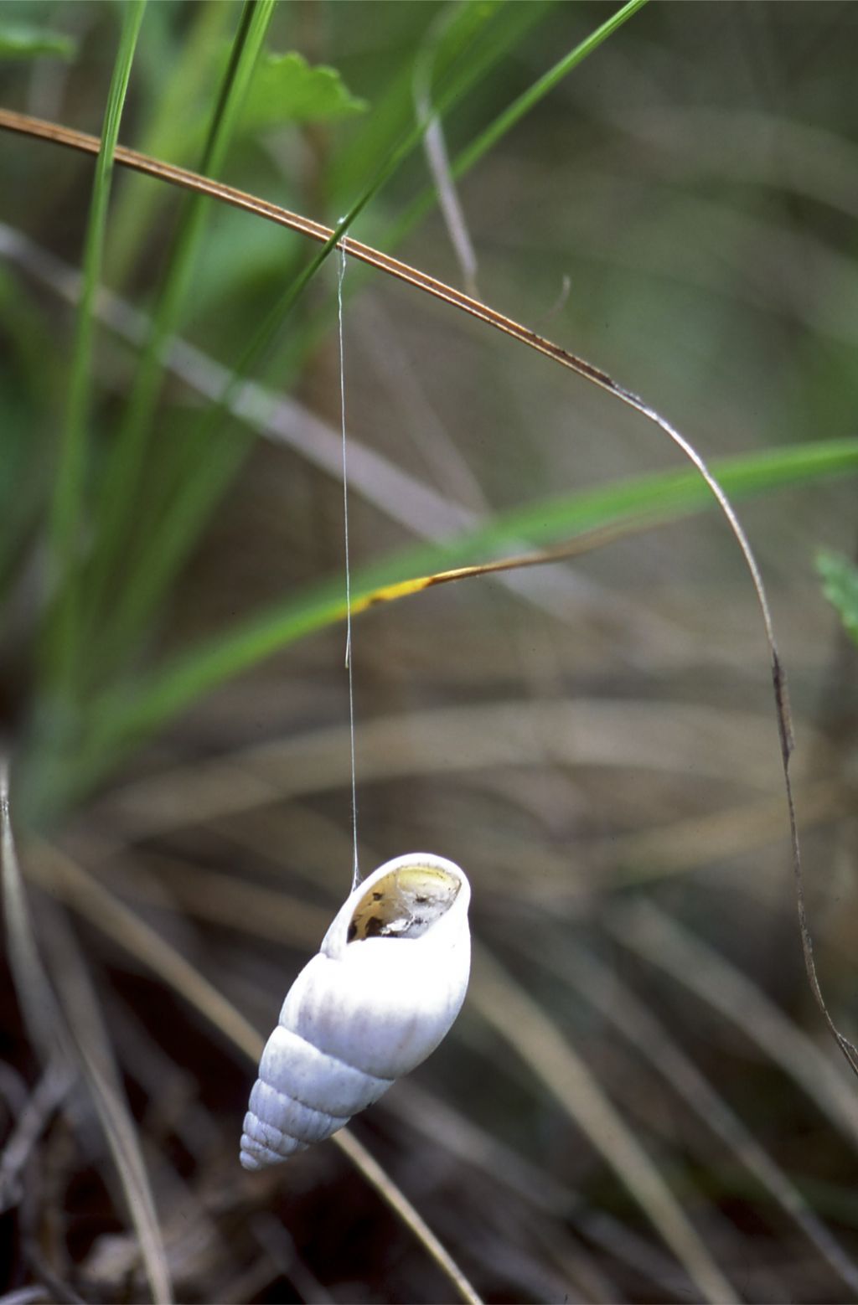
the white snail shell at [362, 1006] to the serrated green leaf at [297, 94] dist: 67 millimetres.
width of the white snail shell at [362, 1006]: 9 millimetres.
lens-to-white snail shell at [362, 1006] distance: 85 millimetres.
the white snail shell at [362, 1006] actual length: 22 millimetres.
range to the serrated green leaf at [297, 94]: 106 millimetres.
